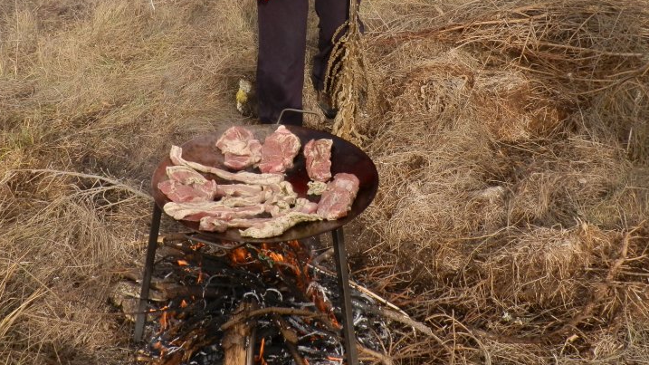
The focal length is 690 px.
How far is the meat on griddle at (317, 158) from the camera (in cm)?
216.2
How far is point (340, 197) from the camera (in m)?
1.953
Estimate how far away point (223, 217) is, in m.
1.981
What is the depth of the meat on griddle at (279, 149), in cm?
223.2
